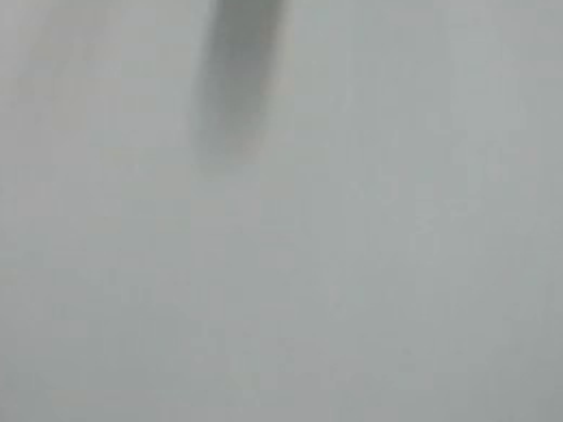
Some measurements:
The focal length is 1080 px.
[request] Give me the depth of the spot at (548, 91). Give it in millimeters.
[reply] 482mm
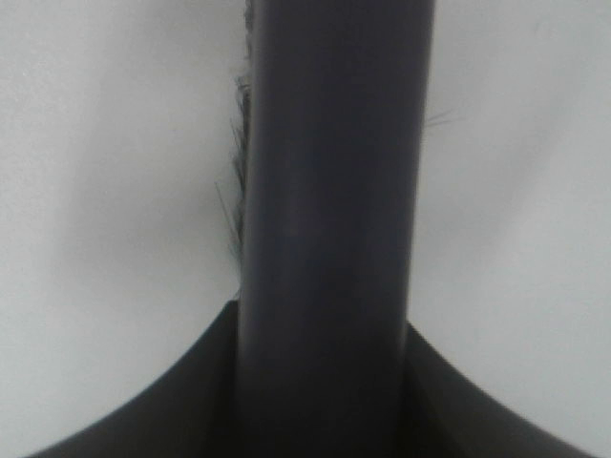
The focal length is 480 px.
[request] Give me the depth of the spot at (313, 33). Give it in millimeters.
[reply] 80mm
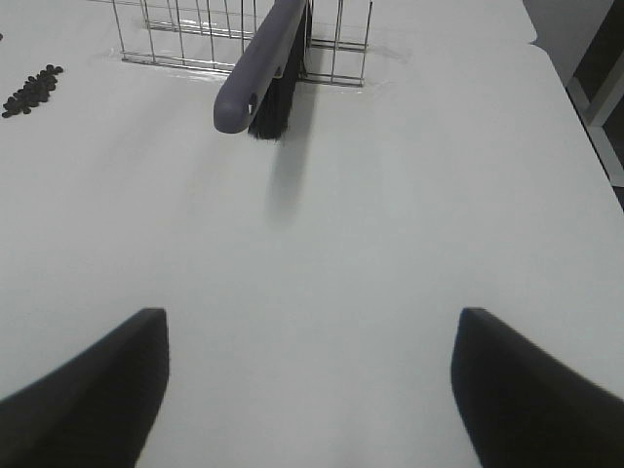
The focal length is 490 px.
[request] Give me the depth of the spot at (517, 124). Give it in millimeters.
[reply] 569mm
